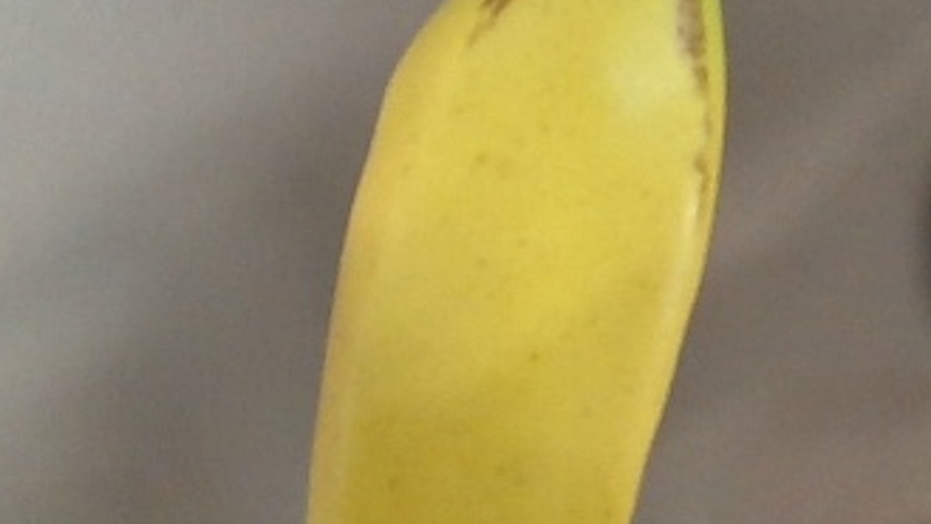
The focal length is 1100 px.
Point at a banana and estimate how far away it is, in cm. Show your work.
Position in the image: (539, 182)
Opposite edges: (333, 330), (667, 396)
Size in the image = sqrt((667 - 333)^2 + (396 - 330)^2) = 340 px
Real size: about 3.2 cm
Depth = focal length * real size / size in the image = 1100 * 3.2 / 340 = 10.4 cm
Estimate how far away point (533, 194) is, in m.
0.096
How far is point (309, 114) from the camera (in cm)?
19.8
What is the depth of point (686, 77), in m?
0.096
